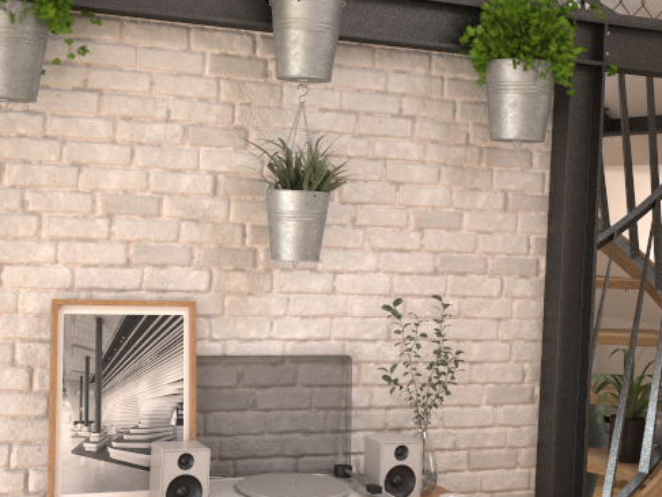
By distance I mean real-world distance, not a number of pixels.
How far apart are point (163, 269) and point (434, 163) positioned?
945 mm

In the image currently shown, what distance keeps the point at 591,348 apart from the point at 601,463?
2.93 ft

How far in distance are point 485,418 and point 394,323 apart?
1.53 ft

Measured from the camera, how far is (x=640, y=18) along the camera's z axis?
4.10m

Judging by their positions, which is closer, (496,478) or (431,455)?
(431,455)

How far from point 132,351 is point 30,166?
59cm

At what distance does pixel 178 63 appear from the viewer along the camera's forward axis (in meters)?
3.52

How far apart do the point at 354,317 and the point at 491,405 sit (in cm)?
59

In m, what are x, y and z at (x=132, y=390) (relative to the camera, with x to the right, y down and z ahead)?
(-0.56, 0.40, 3.44)

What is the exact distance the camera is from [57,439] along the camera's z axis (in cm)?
334

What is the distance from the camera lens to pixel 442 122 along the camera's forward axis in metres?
3.87

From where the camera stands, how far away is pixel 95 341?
11.2 feet

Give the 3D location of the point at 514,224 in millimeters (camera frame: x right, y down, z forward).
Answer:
(610, -79, 3988)

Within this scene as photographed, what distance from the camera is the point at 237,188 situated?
3.61 m

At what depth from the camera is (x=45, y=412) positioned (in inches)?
135

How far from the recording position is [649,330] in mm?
5584

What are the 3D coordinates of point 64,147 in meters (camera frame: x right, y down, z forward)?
(-0.75, -0.29, 3.41)

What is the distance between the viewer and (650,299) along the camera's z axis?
883cm

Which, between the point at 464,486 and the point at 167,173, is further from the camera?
the point at 464,486

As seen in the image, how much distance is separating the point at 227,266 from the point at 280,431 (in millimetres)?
525

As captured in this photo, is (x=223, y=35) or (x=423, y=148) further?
(x=423, y=148)
